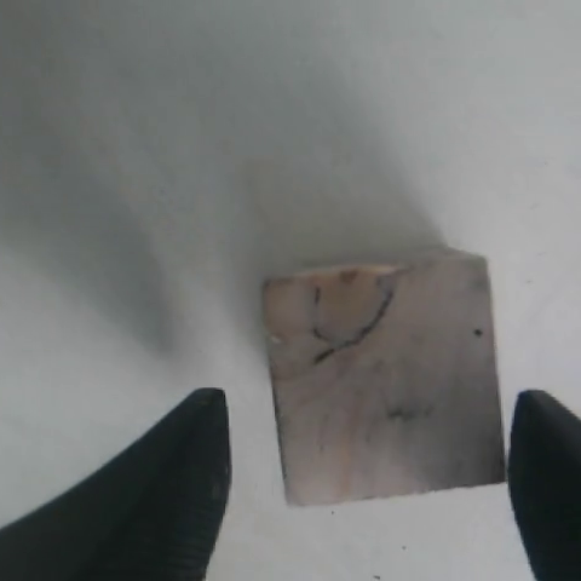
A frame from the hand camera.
### How wide is the smallest cube from the gripper's point of view? Give it in cm. Roughly is fine. Write numbers in words.
four centimetres

### Camera-to-smallest cube range? Give it in cm. Roughly is fine. Write numbers in words.
ten centimetres

